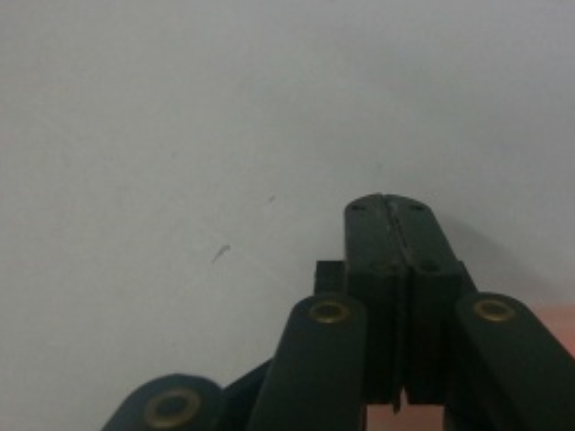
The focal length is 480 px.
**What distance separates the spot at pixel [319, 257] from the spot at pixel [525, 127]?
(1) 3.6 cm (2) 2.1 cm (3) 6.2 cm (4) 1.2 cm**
3

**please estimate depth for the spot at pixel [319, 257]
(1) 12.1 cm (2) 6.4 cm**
1

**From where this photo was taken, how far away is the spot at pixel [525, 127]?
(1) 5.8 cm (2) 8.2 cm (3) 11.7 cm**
3

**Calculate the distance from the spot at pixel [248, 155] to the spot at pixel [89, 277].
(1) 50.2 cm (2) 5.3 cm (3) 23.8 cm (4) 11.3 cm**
2

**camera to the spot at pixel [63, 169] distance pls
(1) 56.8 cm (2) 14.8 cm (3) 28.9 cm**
2

